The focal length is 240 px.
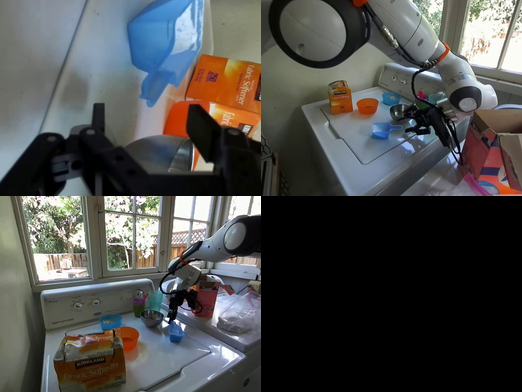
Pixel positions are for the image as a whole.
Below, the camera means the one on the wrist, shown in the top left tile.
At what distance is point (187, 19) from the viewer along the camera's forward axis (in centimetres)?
20.8

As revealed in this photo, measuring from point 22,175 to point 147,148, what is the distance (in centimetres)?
12.8

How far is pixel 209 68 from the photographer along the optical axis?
0.48 meters

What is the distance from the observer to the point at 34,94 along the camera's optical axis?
13.2 centimetres

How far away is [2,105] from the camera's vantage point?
11.4cm

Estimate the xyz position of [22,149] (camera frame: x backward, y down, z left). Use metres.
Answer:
(-0.134, 0.030, 0.061)

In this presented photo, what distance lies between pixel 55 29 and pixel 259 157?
12.3cm

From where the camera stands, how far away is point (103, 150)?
101 millimetres

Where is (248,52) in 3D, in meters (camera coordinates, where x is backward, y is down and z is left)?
(-0.754, -0.133, -0.340)

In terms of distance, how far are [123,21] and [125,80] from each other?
0.05m

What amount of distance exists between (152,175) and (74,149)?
0.145ft

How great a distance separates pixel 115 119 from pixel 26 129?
10.7 cm

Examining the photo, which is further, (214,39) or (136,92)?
(214,39)

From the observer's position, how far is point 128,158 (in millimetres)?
96

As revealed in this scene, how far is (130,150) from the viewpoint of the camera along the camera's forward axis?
0.675ft

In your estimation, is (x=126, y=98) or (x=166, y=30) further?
(x=126, y=98)

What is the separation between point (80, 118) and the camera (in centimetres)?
17.8

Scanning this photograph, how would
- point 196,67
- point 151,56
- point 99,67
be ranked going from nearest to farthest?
point 99,67, point 151,56, point 196,67

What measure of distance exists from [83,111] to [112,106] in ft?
0.14

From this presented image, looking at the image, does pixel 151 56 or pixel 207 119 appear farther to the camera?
pixel 151 56

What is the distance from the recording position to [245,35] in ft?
2.51

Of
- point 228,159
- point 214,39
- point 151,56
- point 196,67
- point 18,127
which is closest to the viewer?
point 228,159

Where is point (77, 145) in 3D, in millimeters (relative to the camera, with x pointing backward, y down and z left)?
(-118, 23, 26)
